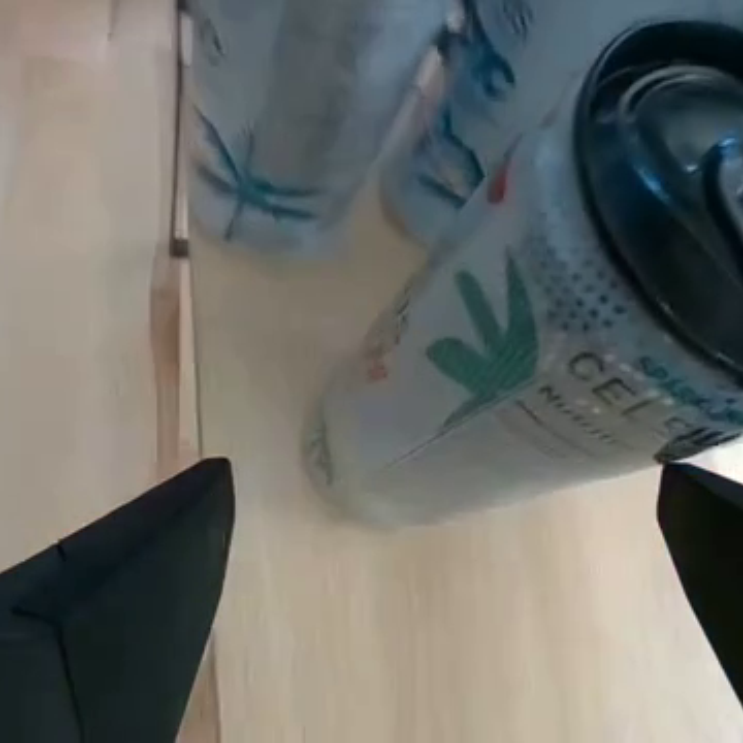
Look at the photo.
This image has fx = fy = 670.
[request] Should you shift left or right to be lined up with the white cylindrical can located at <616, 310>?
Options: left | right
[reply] right
